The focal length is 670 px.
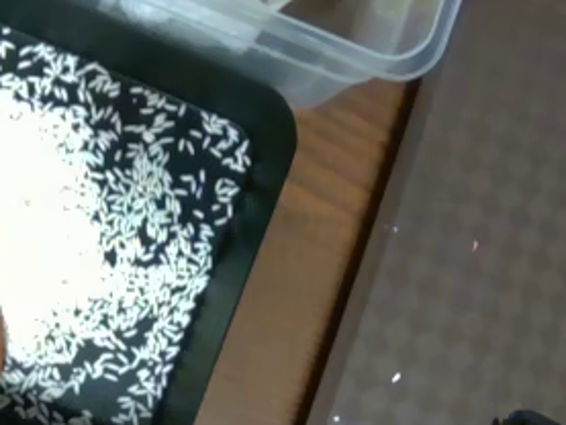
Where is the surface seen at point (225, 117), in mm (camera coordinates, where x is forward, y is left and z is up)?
(327, 29, 47)

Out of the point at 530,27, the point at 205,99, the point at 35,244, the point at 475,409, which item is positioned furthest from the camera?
the point at 530,27

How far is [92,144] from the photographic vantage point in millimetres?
308

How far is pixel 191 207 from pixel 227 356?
0.243ft

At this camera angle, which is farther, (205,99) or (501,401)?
(501,401)

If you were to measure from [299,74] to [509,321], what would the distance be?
17.6 centimetres

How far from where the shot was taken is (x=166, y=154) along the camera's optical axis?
12.53 inches

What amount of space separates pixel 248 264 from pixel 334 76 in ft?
0.297

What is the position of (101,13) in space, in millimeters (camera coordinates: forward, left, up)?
(281, 80, 87)

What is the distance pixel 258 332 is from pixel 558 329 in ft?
0.525

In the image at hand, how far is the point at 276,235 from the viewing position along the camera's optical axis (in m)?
0.333

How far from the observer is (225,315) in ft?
0.982

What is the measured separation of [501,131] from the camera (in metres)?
0.374

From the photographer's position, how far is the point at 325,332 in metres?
0.335

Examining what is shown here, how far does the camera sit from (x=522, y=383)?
0.360 meters

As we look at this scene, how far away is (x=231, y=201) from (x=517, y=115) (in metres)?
0.164

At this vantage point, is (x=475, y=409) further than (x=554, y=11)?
No

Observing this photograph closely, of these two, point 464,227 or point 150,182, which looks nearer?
point 150,182

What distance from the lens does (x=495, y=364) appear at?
357 millimetres

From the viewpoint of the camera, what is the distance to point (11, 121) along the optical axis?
29.8 centimetres

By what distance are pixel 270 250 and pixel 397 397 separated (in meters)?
0.096

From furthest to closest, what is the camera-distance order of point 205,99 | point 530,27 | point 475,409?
point 530,27 → point 475,409 → point 205,99

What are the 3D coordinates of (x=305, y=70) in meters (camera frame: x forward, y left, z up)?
(0.276, -0.008, 0.058)
